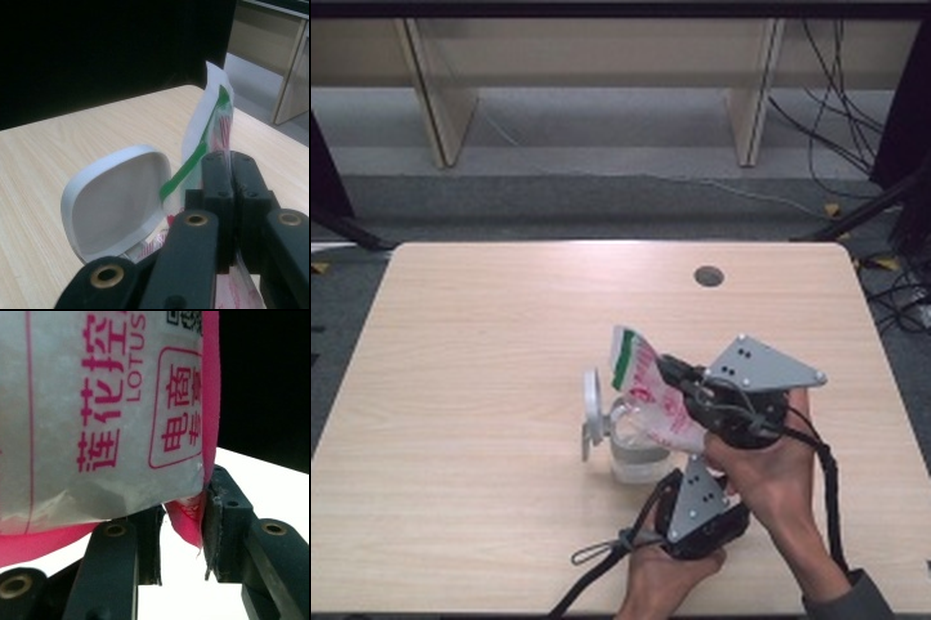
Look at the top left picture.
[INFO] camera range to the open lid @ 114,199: 17.8 centimetres.
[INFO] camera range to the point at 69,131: 50.3 centimetres.
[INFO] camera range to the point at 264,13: 164.3 centimetres.
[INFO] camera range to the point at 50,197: 38.5 centimetres.
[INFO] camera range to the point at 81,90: 85.3 centimetres.
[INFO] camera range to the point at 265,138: 52.5 centimetres.
